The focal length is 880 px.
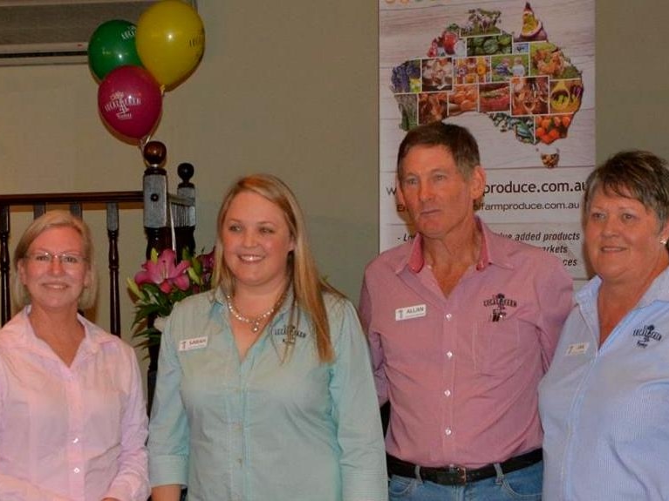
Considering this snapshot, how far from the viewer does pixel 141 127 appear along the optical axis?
4391 mm

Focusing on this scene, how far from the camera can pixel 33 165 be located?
5077 millimetres

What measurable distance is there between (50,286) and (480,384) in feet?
4.01

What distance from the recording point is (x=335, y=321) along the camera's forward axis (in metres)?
2.32

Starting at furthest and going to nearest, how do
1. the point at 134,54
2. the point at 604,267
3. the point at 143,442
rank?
the point at 134,54, the point at 143,442, the point at 604,267

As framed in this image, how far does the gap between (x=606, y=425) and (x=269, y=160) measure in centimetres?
323

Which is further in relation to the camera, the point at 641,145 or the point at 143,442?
the point at 641,145

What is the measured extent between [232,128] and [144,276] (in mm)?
1775

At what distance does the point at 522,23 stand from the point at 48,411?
3277mm

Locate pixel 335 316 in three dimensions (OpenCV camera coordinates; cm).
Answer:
(0, 18, 233)

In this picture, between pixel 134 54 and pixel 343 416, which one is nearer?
pixel 343 416

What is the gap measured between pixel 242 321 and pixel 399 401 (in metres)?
0.52

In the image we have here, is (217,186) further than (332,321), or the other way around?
(217,186)

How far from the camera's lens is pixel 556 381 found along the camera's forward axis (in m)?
2.22

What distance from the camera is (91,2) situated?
4.86 meters

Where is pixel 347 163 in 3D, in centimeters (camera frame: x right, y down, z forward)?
(7, -48, 488)

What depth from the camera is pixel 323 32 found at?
16.0ft

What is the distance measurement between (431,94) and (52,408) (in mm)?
2974

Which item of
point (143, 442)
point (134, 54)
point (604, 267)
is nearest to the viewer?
point (604, 267)

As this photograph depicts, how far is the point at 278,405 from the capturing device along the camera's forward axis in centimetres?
221

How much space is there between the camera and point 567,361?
2.23 metres

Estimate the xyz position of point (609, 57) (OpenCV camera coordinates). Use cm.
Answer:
(142, -100, 456)

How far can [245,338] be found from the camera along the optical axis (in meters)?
2.32
